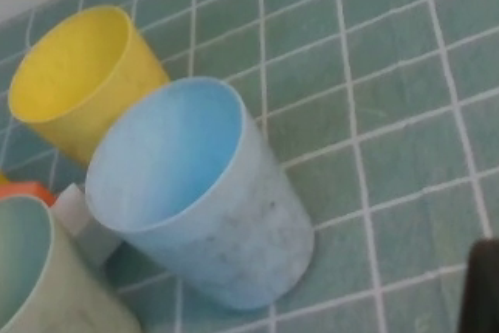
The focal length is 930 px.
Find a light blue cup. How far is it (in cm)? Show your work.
Pixel: (186, 181)
Endpoints: (117, 121), (311, 255)
Apparent span = √((311 − 117)² + (255 − 121)²) = 236 px
True span ≈ 10.5 cm
Distance from the camera = focal length × true span ÷ apparent span = 930 × 10.5 ÷ 236 = 41.4 cm
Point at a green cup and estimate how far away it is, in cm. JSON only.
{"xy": [25, 310], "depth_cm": 37.7}
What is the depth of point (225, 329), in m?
0.428
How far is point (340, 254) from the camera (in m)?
0.420
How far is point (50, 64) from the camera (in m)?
0.526
